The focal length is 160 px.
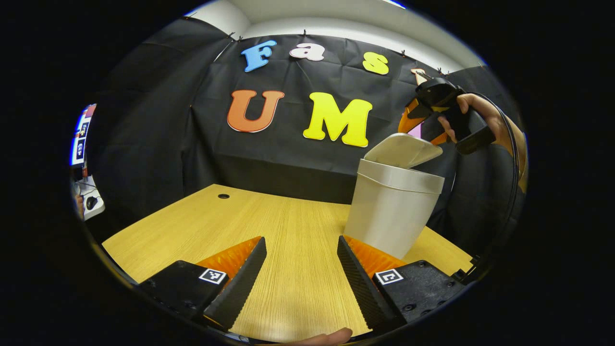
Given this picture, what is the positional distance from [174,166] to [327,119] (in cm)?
86.0

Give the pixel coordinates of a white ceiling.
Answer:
(301, 9)

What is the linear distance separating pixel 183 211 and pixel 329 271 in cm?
47.4

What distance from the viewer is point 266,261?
0.916 ft

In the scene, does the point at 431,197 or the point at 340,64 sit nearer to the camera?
the point at 431,197

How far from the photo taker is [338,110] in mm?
702

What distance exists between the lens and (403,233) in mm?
270

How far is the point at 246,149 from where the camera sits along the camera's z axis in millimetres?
693

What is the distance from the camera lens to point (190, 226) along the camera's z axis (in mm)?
319

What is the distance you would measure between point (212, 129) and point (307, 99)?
0.523 m

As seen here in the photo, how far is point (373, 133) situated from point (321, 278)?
2.459 ft

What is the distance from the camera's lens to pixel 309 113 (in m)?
0.702

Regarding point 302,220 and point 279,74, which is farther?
point 279,74

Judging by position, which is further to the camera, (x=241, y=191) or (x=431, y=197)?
(x=241, y=191)

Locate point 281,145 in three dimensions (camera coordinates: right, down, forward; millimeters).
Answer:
(-107, -165, 705)

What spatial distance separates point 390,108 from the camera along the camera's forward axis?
2.249 feet

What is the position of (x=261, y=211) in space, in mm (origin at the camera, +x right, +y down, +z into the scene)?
(-155, 143, 525)

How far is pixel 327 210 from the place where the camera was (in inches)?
25.06
